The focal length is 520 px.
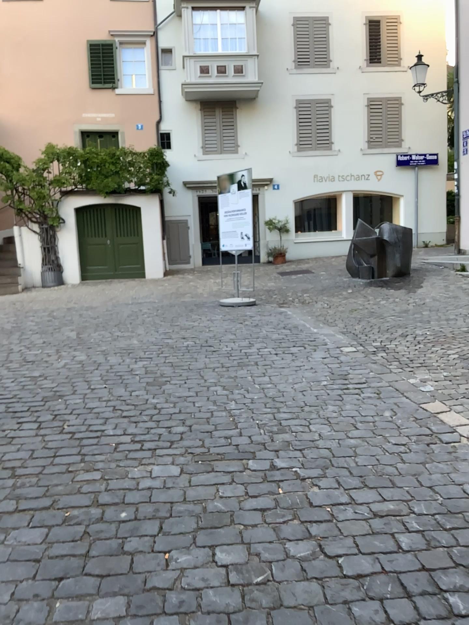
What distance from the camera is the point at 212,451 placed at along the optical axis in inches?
119

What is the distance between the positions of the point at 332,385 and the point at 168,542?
230 cm

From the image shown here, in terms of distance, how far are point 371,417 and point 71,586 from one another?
2.18m

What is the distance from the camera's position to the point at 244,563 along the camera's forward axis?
2008mm

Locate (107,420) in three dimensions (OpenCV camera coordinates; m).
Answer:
(-0.86, 0.78, 3.59)

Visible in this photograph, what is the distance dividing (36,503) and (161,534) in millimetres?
702

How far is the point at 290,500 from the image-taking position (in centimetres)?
246

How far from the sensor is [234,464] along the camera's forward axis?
9.39 feet

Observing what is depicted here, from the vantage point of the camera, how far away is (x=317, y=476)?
2693 mm

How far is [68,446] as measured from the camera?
315 centimetres

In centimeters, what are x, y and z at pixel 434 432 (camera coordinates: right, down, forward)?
(123, 77, 319)

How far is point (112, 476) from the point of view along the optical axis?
9.06 feet

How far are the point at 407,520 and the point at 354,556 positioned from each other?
382 millimetres

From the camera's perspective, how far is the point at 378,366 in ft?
15.3

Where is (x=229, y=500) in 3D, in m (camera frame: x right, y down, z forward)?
(-0.02, 0.92, 2.48)

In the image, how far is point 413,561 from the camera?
2.01 meters
